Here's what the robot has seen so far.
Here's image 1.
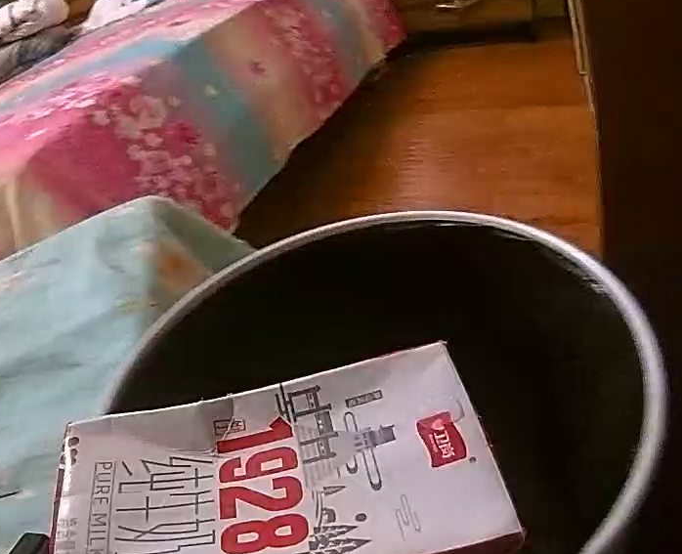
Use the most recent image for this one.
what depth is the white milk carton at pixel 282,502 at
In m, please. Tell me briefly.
Around 0.10m.

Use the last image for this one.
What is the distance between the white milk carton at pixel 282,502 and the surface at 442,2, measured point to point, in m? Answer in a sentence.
They're about 2.18m apart.

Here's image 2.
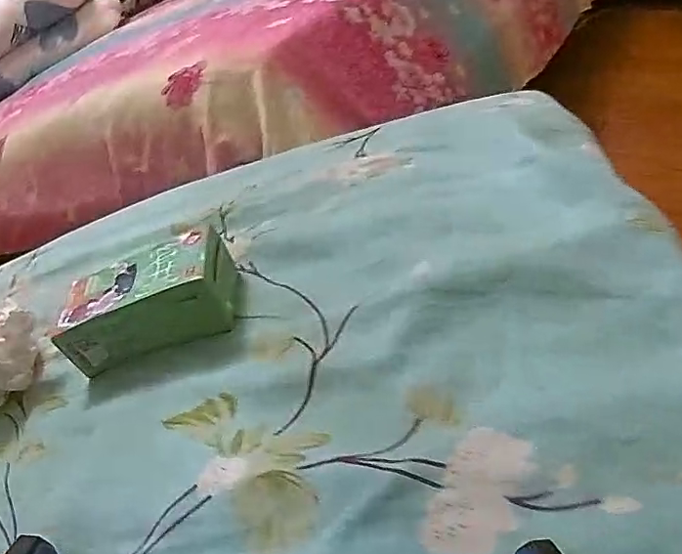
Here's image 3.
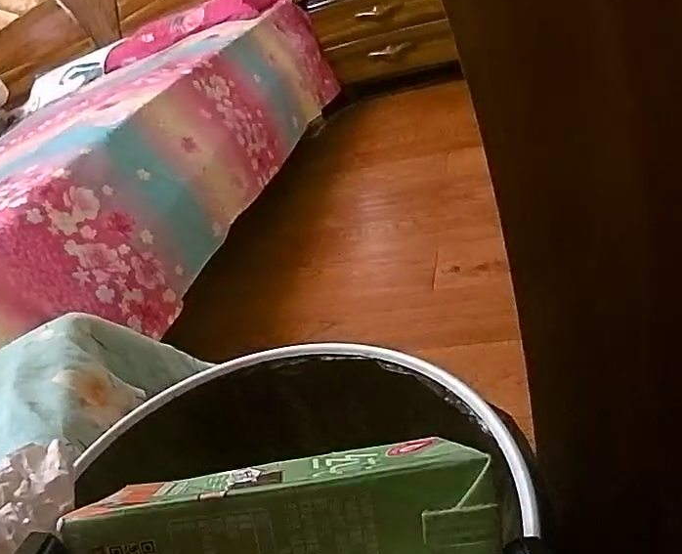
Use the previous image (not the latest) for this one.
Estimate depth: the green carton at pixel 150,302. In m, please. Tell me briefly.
0.25m, roughly.

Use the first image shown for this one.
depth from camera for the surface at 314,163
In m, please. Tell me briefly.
Close to 1.56m.

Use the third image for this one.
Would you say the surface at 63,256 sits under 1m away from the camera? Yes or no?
Yes

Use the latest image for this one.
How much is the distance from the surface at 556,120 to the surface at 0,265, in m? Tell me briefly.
Approximately 0.73m.

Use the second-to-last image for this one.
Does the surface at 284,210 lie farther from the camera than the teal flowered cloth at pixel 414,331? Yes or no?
Yes

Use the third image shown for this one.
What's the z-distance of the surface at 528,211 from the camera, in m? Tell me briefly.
Close to 0.32m.

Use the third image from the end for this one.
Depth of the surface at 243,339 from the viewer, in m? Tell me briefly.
Maybe 0.25m.

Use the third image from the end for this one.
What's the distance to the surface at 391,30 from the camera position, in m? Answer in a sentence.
It's roughly 1.98m from the lens.

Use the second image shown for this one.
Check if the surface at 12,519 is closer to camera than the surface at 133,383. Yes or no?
Yes

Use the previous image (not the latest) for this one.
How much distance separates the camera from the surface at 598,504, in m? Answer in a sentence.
The camera is 0.14m from the surface at 598,504.

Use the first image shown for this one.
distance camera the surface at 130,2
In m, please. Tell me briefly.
Around 2.25m.

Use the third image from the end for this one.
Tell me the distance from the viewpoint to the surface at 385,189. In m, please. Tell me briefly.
About 1.36m from the camera.

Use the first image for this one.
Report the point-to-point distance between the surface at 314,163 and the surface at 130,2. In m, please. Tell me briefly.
Just about 1.36m.

